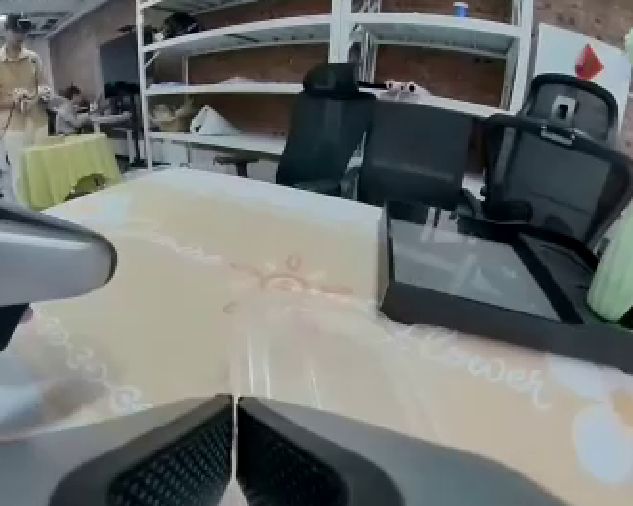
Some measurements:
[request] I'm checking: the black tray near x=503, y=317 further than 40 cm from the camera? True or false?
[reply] False
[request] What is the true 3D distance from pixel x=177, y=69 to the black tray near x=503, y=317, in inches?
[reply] Looks like 137.7 in.
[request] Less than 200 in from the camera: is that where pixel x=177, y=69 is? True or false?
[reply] True
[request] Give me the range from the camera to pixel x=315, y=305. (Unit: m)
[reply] Maybe 0.241 m.
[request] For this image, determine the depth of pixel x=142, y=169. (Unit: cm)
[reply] Looks like 262.8 cm.
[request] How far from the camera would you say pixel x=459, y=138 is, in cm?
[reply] Looks like 125.5 cm.
